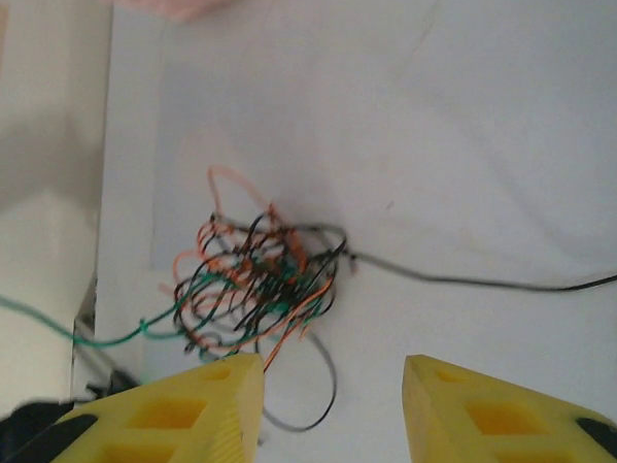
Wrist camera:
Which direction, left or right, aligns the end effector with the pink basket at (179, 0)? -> left
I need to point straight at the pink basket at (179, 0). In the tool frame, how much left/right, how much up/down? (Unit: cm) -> 14.3 to the left, then 9.3 up
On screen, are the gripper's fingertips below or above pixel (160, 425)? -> above
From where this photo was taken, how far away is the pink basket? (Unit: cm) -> 37.4
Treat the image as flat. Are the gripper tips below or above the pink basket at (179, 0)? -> below
